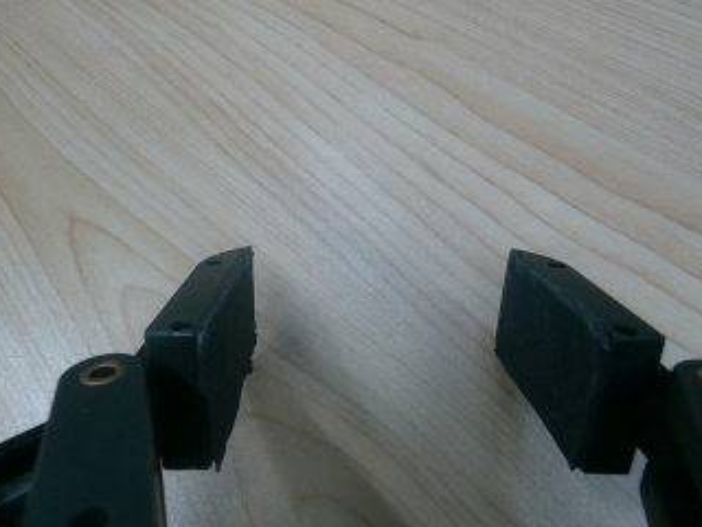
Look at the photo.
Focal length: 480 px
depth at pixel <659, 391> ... 2.6 in
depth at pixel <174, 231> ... 5.1 in
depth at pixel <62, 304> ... 4.7 in
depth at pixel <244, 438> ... 4.0 in
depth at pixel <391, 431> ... 4.0 in
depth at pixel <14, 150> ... 5.8 in
